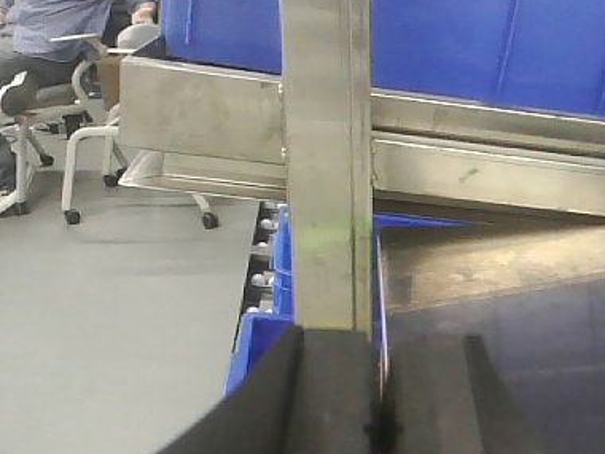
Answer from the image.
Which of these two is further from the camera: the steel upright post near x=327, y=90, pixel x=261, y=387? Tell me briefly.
Farther: the steel upright post near x=327, y=90
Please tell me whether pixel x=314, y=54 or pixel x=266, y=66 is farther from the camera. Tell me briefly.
Looks like pixel x=266, y=66.
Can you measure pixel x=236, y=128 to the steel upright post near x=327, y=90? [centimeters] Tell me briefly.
roughly 10.5 centimetres
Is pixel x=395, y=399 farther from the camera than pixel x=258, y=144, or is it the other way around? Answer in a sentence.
The more distant is pixel x=258, y=144.
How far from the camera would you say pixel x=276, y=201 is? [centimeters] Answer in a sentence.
I'd estimate 67.5 centimetres.
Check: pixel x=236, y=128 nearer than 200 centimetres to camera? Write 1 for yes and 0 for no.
1
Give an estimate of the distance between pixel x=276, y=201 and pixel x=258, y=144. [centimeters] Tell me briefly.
roughly 5.1 centimetres
